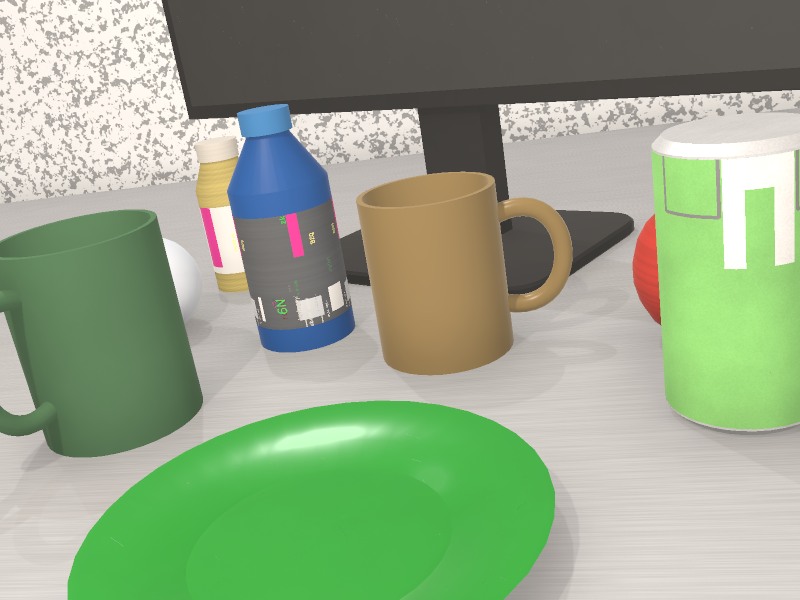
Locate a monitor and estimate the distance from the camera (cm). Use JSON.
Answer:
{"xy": [477, 73], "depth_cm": 59.2}

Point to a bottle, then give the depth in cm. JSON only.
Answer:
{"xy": [288, 237], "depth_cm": 49.8}

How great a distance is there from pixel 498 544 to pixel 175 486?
14.6 centimetres

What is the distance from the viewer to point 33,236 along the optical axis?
46.1 cm

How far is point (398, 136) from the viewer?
1.072 m

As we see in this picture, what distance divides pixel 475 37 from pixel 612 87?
0.340 feet

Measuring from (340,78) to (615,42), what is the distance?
0.230 meters

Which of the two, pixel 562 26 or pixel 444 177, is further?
pixel 562 26

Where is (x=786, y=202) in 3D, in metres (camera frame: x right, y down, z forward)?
(0.143, -0.036, 0.322)

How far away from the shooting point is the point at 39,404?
43.5 centimetres

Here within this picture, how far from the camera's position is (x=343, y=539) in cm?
32.8

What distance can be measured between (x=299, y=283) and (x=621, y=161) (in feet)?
1.540

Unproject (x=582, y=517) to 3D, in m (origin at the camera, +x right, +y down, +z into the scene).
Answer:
(0.068, 0.081, 0.324)

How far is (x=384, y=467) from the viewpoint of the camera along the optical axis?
0.372 metres

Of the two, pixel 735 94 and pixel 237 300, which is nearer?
pixel 237 300

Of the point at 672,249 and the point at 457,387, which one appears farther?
the point at 457,387

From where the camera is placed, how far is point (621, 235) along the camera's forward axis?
62.2 centimetres

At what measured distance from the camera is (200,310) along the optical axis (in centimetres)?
62.6

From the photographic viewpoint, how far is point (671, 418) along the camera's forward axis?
1.253 feet
